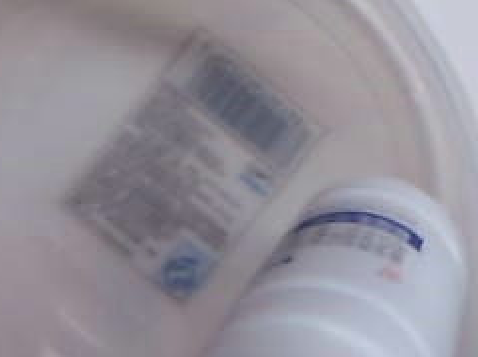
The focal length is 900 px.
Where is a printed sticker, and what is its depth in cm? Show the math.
Pixel: (195, 163)
Endpoints: (123, 252), (259, 81)
Span in the image = sqrt((259 - 123)^2 + (252 - 81)^2) = 218 px
Real span ≈ 5.7 cm
Distance = focal length * real span / span in the image = 900 * 5.7 / 218 = 23.5 cm
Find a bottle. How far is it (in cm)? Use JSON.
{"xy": [334, 346], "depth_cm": 10.8}
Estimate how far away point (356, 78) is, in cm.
22.9
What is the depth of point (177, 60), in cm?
23.1
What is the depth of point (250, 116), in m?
0.230
